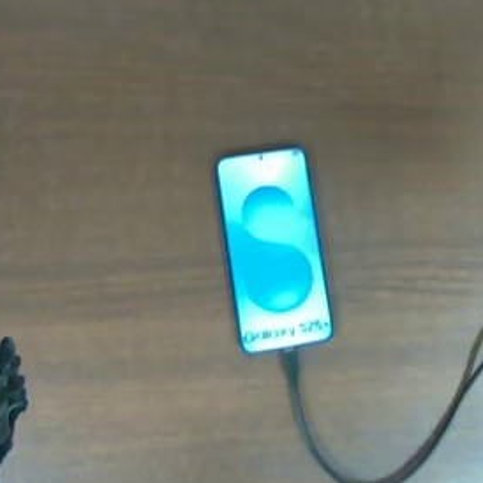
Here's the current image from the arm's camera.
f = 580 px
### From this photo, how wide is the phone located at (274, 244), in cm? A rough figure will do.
8

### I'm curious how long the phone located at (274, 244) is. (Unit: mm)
157

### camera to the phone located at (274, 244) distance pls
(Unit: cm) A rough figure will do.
46

